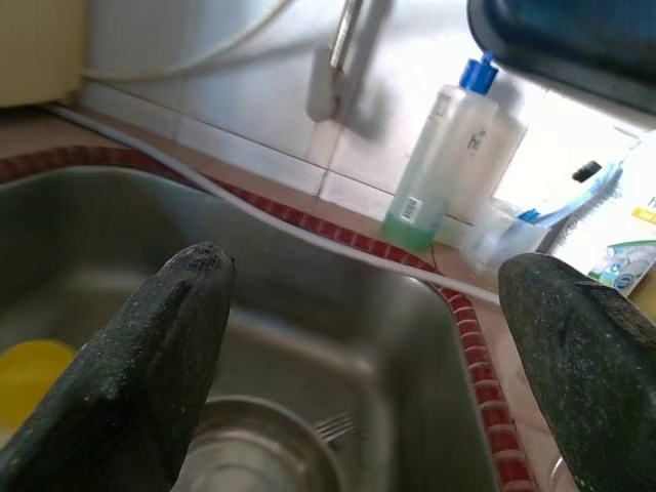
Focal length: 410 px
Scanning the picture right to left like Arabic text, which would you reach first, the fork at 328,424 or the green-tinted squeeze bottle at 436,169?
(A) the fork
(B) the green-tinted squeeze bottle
(B)
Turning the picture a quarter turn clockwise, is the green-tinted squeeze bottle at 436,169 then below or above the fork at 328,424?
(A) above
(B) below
(B)
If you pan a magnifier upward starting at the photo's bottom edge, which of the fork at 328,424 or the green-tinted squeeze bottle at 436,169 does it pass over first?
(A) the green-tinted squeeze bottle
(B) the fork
(B)
